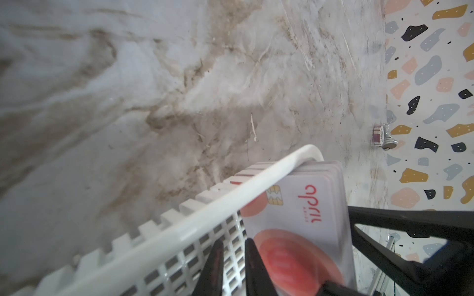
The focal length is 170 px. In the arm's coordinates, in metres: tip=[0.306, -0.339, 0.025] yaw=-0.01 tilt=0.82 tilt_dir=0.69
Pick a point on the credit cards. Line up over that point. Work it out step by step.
Credit cards: at (294, 212)
Where the gripper would land: (224, 246)
Gap right in the picture ≈ 0.020 m
Gap up in the picture ≈ 0.022 m
Picture right, in the arm's axes = (cos(yaw), sin(yaw)) = (cos(-0.01), sin(-0.01)) = (1.000, -0.010)
Picture up, in the arm's axes = (-sin(yaw), cos(yaw)) = (0.010, 1.000)
Move = gap right × picture right + gap up × picture up = 0.020 × (1.000, -0.010) + 0.022 × (0.010, 1.000) = (0.020, 0.022) m
New position = tip + move = (0.306, -0.339) + (0.020, 0.022) = (0.326, -0.317) m
Length of the move = √(0.020² + 0.022²) = 0.030 m
Lined up before the move (within 0.02 m)? 0.030 ≥ 0.02, so no
